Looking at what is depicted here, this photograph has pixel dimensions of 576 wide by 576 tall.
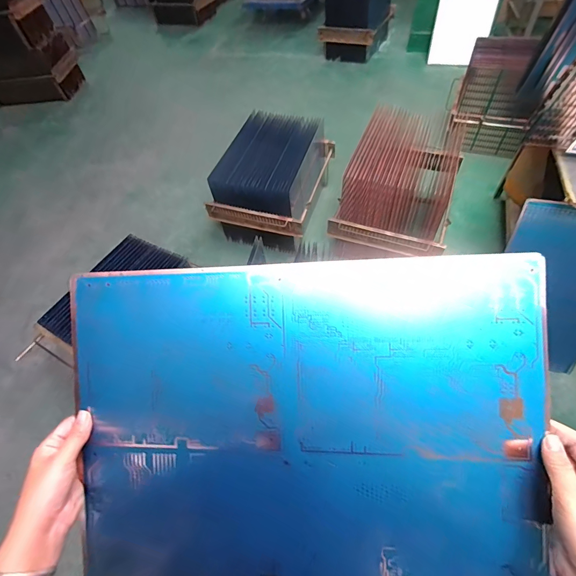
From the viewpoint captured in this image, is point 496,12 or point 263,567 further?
point 496,12

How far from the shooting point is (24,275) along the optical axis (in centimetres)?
138.8

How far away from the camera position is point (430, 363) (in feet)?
1.121

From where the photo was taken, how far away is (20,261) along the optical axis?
141.0cm

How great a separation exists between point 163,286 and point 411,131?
109.9 centimetres

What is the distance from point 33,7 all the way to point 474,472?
2880 millimetres

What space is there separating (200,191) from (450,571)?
168.0 cm

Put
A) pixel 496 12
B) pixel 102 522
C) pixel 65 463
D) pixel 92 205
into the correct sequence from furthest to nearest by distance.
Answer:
pixel 496 12
pixel 92 205
pixel 102 522
pixel 65 463

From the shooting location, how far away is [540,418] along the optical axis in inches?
12.78

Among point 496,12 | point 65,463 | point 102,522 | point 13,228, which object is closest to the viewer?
point 65,463

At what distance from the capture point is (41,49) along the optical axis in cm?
190.8

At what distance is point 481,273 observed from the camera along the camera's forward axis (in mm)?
320

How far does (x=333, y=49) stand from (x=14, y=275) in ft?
7.459

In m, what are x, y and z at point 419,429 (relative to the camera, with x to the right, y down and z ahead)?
(0.138, 0.147, 0.348)

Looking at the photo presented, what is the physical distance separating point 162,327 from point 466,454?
0.353m

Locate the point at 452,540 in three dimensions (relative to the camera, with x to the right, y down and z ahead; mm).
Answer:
(174, 267, 354)

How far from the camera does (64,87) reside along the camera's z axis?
2112 mm

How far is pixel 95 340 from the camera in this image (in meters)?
0.395

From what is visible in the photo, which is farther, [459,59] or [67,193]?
[459,59]

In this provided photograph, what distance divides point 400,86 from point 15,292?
2310 mm

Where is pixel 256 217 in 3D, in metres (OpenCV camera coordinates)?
(-0.120, -0.264, 1.237)

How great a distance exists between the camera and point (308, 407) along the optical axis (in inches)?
14.16

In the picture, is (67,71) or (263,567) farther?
(67,71)
